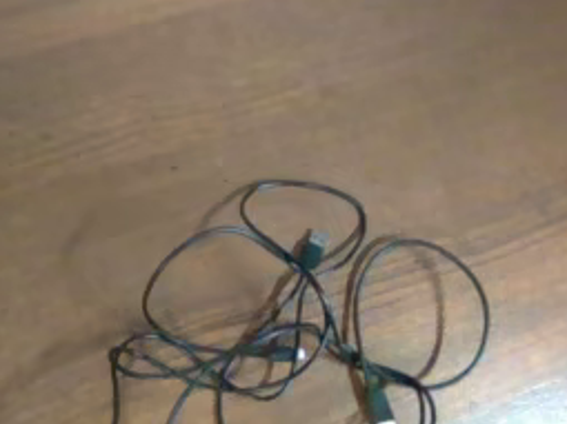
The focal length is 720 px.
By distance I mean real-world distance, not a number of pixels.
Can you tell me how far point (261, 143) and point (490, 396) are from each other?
26.2 centimetres

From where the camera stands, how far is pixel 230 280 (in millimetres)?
528

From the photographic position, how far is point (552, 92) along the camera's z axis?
2.158 ft

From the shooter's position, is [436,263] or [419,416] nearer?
[419,416]

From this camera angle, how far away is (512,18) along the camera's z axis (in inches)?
26.46

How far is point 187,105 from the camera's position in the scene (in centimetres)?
56.4

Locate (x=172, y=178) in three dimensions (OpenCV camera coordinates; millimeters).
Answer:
(-84, -24, 542)

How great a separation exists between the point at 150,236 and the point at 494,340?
0.910 feet

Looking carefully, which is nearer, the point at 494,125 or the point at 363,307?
the point at 363,307

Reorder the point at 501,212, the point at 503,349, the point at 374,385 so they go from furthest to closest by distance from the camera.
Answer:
the point at 501,212 → the point at 503,349 → the point at 374,385

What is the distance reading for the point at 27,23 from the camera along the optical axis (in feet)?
1.81

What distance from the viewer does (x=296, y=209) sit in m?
0.56

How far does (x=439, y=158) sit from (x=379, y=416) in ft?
0.71

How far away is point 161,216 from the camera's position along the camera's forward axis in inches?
20.87

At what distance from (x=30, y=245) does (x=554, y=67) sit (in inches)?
18.58

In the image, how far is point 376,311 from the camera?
21.67 inches

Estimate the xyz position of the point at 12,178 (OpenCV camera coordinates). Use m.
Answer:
(-0.196, -0.024, 0.510)

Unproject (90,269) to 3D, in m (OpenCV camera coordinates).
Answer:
(-0.138, 0.041, 0.504)

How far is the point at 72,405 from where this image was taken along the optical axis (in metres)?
0.47

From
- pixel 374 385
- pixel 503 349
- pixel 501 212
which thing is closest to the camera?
pixel 374 385

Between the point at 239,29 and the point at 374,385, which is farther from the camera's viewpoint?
the point at 239,29

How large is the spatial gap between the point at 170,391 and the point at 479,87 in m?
0.37

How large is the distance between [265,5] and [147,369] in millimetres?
313
